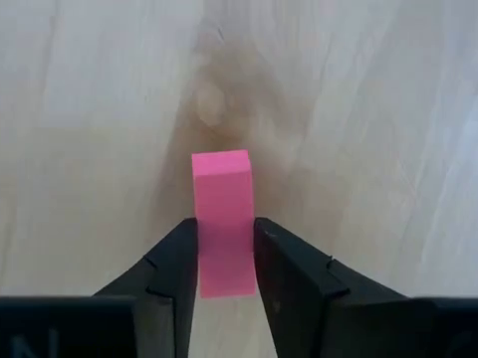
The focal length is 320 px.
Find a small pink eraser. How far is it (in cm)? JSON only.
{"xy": [223, 214], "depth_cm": 10.4}
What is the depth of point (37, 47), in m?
0.106
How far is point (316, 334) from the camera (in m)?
0.061
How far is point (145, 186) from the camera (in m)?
0.112
